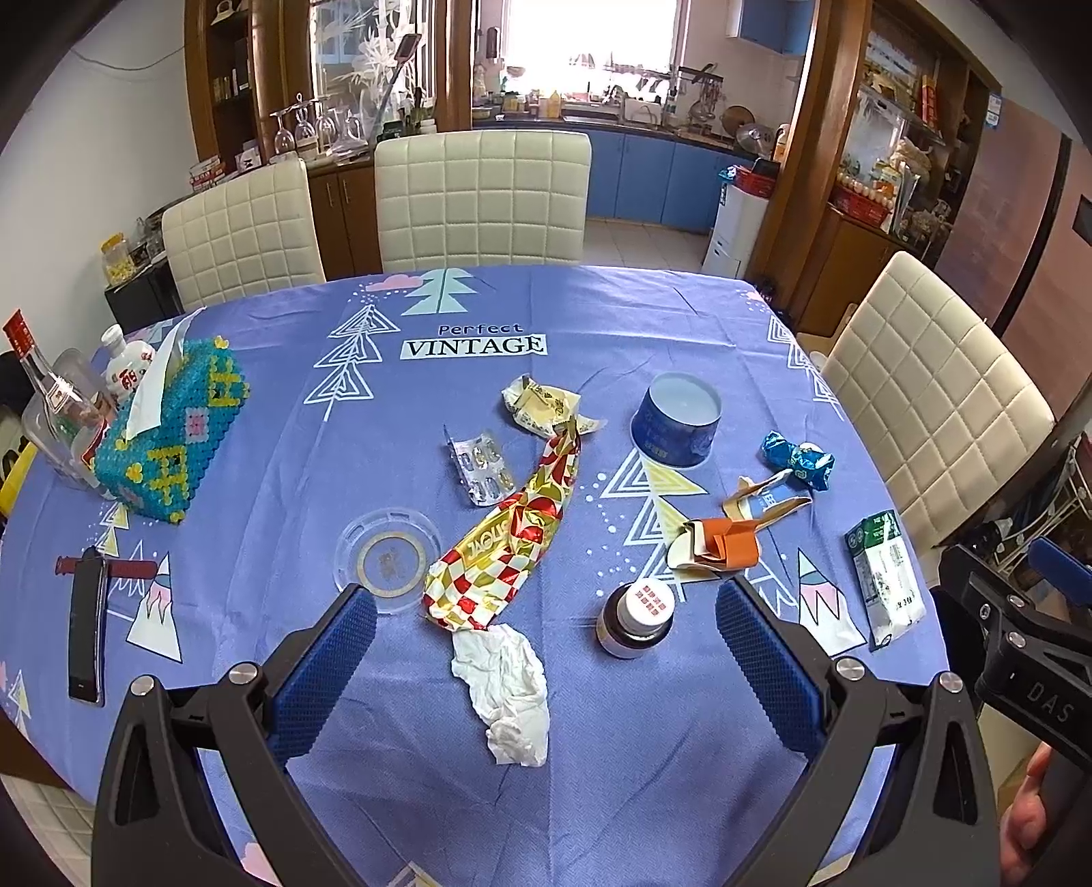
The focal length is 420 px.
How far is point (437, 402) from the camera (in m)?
0.410
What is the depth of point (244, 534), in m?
0.303
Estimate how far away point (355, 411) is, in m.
0.399
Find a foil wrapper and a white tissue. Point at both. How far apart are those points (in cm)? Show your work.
Foil wrapper: pixel (476, 580), depth ≈ 28.8 cm
White tissue: pixel (498, 663), depth ≈ 25.0 cm
Difference in the image plane ≈ 5.0 cm
Depth difference = 28.8 - 25.0 = 3.8 cm
Total distance = sqrt(difference in the image plane^2 + depth difference^2) = sqrt(5.0^2 + 3.8^2) = 6.3 cm
